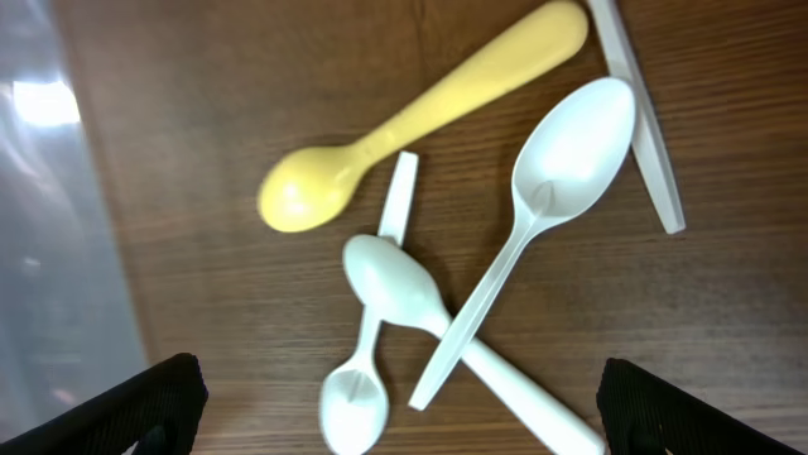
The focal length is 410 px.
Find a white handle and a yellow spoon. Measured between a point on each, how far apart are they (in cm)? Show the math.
White handle: pixel (564, 434), depth ≈ 19.3 cm
Yellow spoon: pixel (309, 183), depth ≈ 17.9 cm
Difference in the image plane ≈ 16.6 cm
Depth difference = 19.3 - 17.9 = 1.4 cm
Distance = √(difference in the image plane² + depth difference²) = √(16.6² + 1.4²) = 16.7 cm
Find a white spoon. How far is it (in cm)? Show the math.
Position in the image: (571, 158)
Edge pixels: (429, 360), (623, 83)
Apparent span = √((623 - 429)² + (360 - 83)²) = 338 px
True span ≈ 14.4 cm
Distance from the camera = focal length × true span / apparent span = 410 × 14.4 / 338 = 17.5 cm
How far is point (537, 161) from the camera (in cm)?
16.7
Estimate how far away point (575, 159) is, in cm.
16.4
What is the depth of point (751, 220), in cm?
16.7
